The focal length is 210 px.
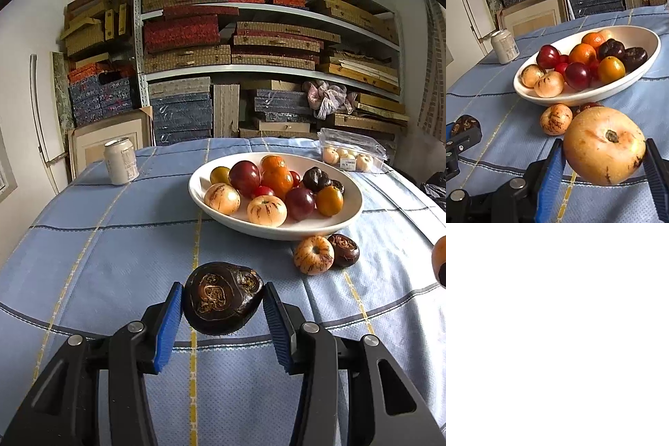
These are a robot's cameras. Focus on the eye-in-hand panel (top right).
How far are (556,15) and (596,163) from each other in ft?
4.650

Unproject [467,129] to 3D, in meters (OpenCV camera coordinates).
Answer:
(-0.102, 0.021, 0.215)

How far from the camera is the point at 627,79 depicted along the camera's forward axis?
233 millimetres

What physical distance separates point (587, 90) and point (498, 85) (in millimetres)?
253

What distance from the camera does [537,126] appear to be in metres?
0.290

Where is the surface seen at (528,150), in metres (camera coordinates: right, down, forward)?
(-0.038, 0.049, 0.260)

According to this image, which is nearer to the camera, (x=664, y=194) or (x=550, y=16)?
(x=664, y=194)

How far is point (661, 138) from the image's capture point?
0.194 m

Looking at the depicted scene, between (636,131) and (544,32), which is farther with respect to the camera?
(544,32)

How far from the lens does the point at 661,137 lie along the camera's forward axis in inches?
7.64

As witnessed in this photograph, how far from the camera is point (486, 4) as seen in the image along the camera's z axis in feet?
5.004

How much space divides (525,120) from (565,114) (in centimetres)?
9.4

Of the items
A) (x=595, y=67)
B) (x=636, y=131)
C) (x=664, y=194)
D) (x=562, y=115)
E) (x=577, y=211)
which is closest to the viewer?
(x=664, y=194)

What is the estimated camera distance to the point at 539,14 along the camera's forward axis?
1.386m

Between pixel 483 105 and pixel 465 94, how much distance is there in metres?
0.128

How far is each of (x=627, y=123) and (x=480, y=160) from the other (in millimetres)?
238

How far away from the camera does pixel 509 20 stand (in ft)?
5.020

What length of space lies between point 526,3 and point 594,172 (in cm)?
157.9

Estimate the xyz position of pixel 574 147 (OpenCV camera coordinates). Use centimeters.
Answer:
(0.9, 1.9, 11.2)

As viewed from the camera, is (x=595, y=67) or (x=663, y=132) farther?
(x=595, y=67)

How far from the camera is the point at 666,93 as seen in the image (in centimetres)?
23.9

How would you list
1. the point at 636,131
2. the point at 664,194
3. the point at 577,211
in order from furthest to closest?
the point at 577,211, the point at 636,131, the point at 664,194

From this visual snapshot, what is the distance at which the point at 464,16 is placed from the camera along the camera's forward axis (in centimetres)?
139.4
